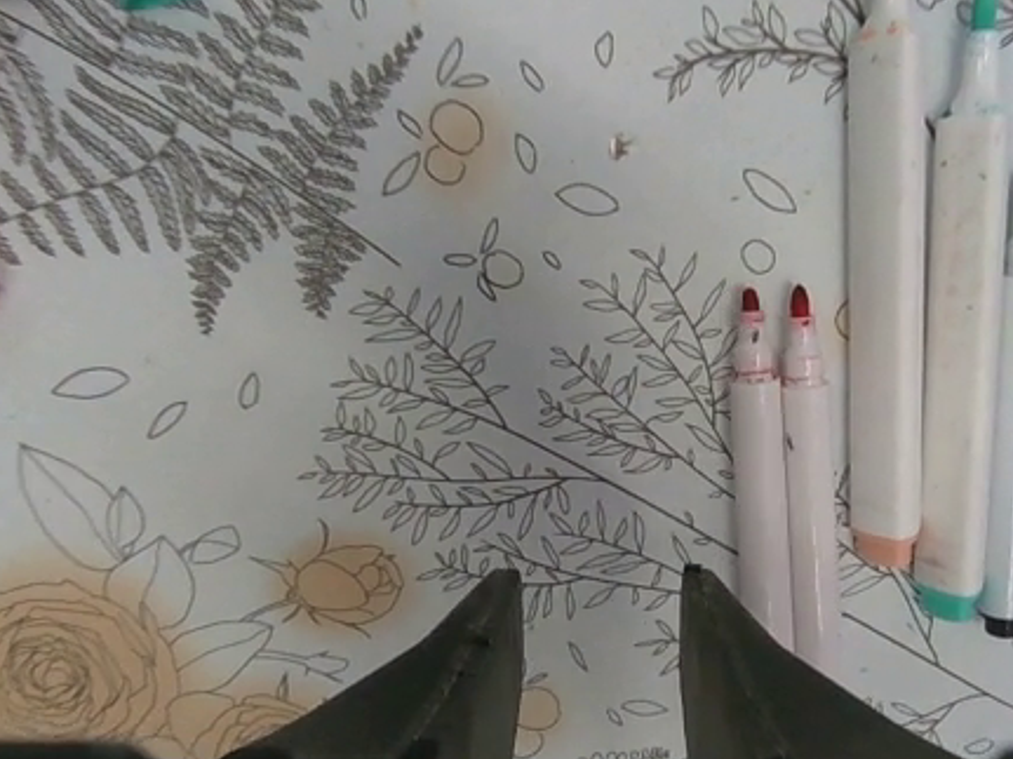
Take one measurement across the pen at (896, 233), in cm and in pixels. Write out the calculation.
Physical span ≈ 1.3 cm
Opposite edges: (847, 233), (924, 233)
Apparent span = 924 - 847 = 77 px
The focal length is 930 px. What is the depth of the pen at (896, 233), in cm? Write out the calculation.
Depth = focal length × physical span / apparent span = 930 × 1.3 / 77 = 15.7 cm
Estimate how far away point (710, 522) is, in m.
0.18
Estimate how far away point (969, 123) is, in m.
0.15
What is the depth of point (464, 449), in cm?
16.7
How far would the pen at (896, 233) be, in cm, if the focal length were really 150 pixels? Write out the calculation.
Depth = focal length × physical span / apparent span = 150 × 1.3 / 77 = 2.5 cm
